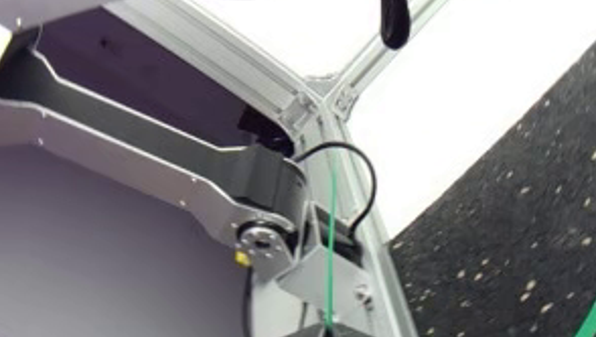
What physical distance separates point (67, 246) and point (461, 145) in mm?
1532

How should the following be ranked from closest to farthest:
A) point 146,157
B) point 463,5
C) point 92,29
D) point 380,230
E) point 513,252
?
point 513,252
point 146,157
point 380,230
point 463,5
point 92,29

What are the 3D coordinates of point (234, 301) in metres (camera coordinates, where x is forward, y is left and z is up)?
(1.938, 0.284, -0.573)

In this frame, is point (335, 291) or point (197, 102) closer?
point (335, 291)

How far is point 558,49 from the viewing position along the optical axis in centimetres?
38.6

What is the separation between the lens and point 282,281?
0.385 m

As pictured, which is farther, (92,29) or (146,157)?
(92,29)

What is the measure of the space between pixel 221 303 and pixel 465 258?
5.531 feet

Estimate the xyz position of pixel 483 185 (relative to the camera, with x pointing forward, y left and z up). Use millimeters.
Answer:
(367, -156, -13)

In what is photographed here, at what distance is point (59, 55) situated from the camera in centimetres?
238.7

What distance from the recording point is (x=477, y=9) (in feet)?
1.857

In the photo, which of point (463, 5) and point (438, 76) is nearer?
point (438, 76)

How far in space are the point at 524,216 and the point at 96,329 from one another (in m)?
1.440

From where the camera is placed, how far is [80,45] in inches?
100.75

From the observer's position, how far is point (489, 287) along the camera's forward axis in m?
0.303

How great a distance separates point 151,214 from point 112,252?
1.162ft

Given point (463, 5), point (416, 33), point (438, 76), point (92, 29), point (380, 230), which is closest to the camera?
point (380, 230)

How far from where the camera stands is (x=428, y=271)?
1.196 feet

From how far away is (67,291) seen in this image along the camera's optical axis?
1.403 meters

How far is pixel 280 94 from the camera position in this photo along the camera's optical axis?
2.357 feet

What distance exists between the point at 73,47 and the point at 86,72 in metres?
0.241

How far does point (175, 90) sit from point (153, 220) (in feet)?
3.477

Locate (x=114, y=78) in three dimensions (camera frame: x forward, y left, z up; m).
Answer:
(2.631, 1.120, 0.565)
